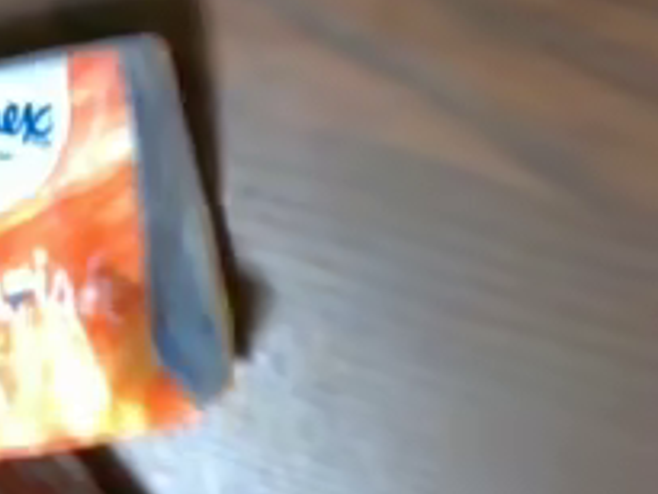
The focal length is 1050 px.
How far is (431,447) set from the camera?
0.217m

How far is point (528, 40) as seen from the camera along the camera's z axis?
0.194 metres

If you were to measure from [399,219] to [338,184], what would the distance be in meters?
0.014

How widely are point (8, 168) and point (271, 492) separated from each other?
0.091 metres

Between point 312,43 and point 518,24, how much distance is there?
3.8cm

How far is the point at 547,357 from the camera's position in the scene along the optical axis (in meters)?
0.209

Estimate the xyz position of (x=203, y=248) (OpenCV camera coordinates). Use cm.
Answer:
(-2.5, 0.0, 20.2)

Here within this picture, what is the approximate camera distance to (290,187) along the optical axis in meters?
0.207

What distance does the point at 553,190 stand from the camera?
0.200 m

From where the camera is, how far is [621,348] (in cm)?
20.6

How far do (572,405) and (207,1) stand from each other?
107mm

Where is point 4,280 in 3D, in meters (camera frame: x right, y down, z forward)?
(-0.059, 0.006, 0.185)

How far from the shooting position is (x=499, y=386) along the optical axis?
0.212 meters

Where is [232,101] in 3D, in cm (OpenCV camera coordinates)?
(-1.9, -2.8, 20.4)

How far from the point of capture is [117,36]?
0.667ft

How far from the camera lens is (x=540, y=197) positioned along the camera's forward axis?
0.659 feet
